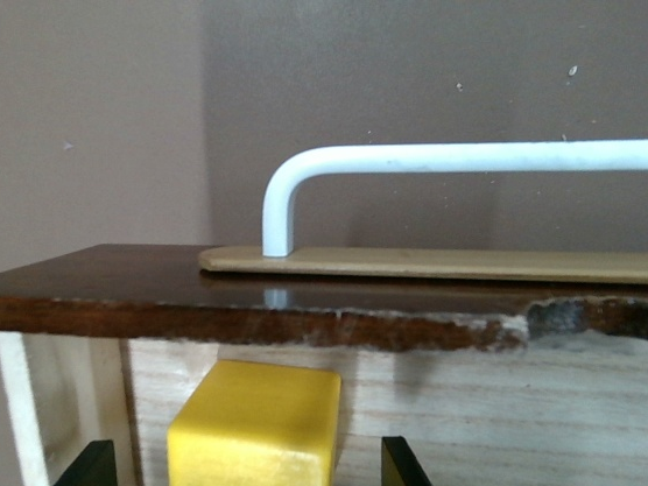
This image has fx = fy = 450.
> Sideways, where's the yellow block compared to the fingertips, in inches?
Right by 0.1 inches
> If I want the fingers aimed exactly at the handle, how do I shift them without going forward, in inches?
Right by 3.4 inches, up by 3.8 inches
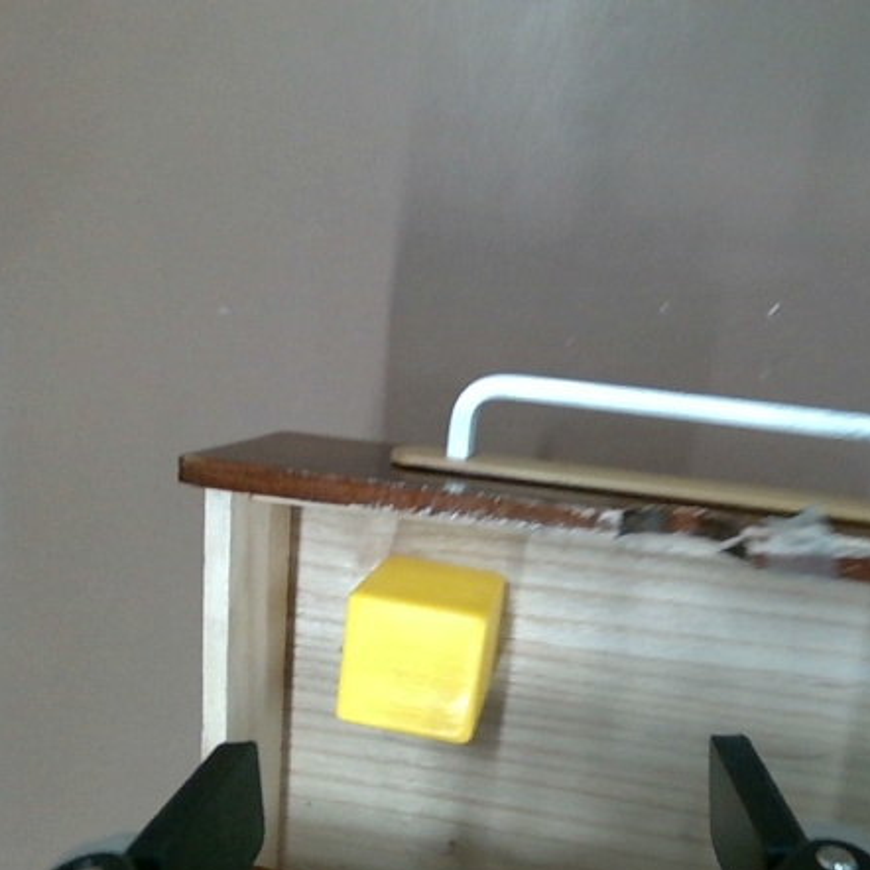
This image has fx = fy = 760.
> Sideways, where's the handle compared to the fingertips, in inches?
Right by 1.1 inches
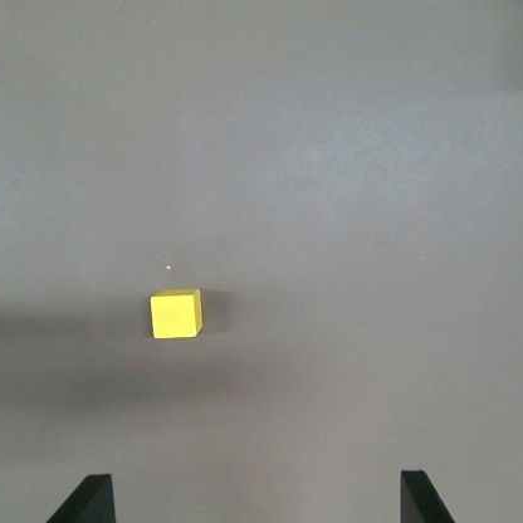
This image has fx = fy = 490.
> Sideways, where's the yellow block compared to the fingertips, in inches?
Left by 4.4 inches
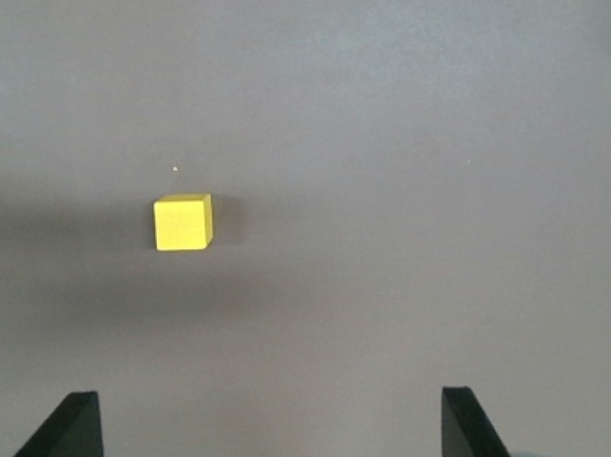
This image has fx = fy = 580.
> Sideways, where's the yellow block compared to the fingertips, in inches?
Left by 4.3 inches
